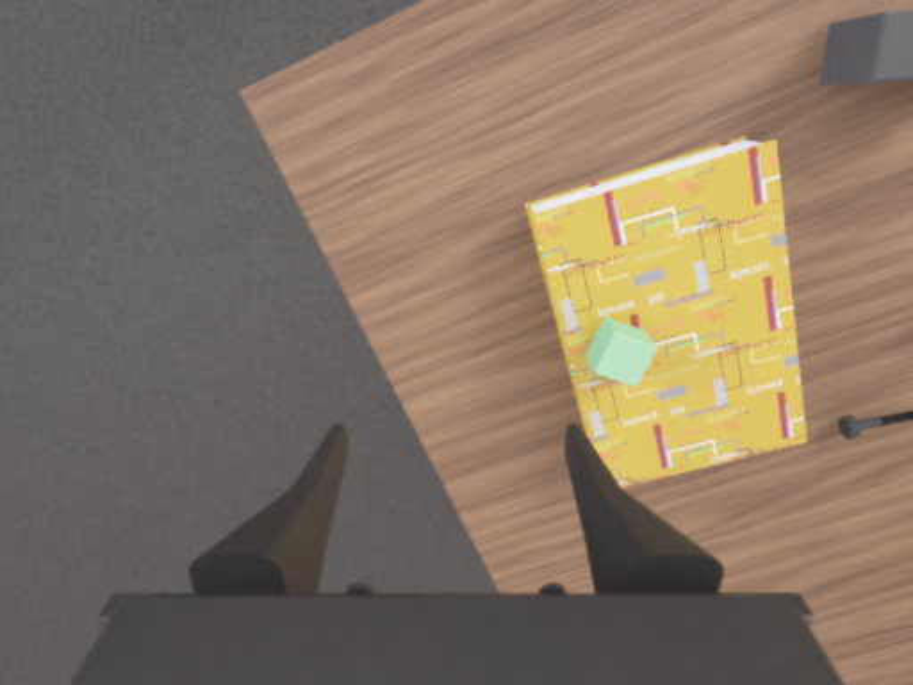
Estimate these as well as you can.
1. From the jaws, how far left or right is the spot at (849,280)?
About 223 mm right, I think.
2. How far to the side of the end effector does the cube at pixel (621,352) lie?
Maybe 82 mm right.
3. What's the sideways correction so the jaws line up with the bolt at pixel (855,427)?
Something like 241 mm right.
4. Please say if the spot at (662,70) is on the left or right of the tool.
right
